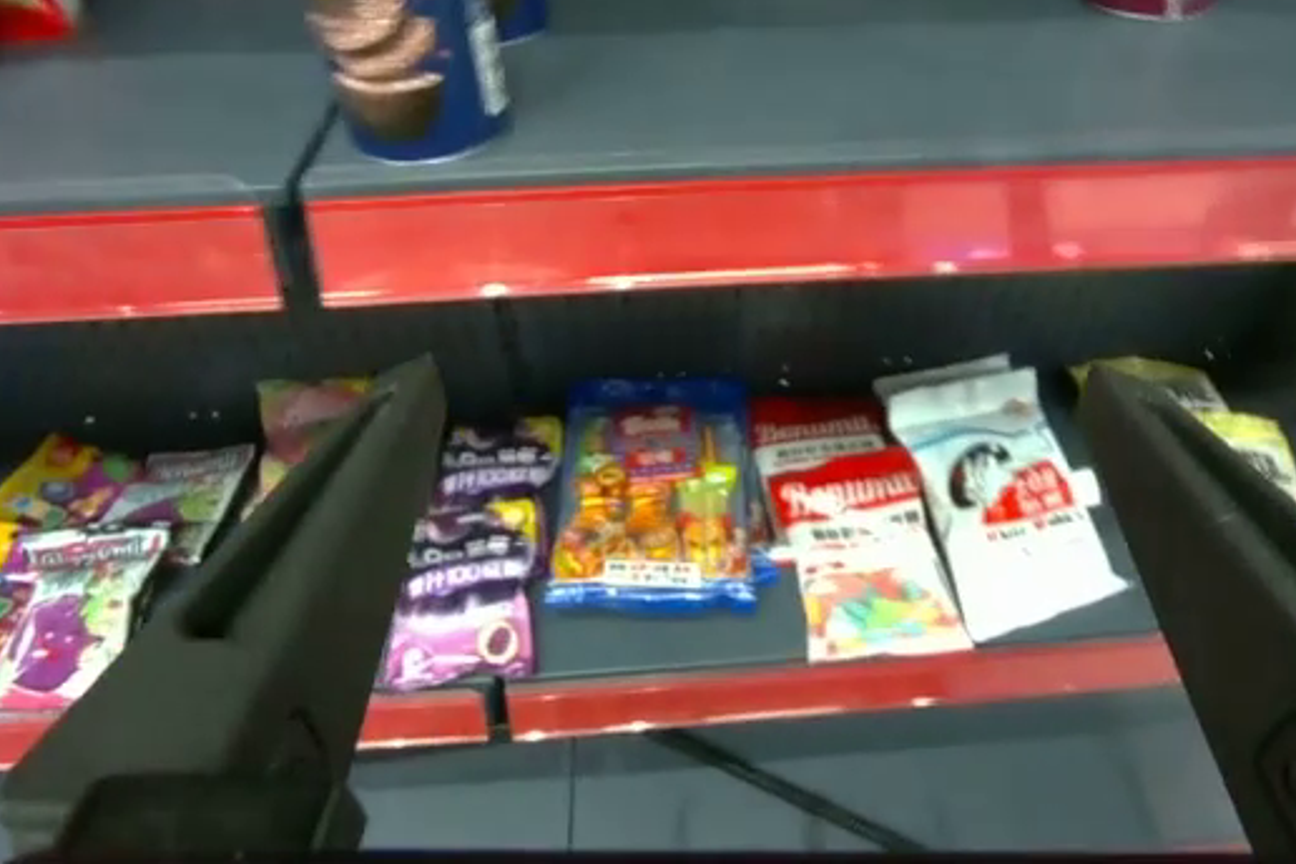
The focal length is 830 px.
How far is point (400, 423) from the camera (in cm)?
11.0
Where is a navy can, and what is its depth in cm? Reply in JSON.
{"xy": [400, 18], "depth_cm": 28.6}
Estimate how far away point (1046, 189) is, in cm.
32.1
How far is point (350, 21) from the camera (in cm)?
28.7
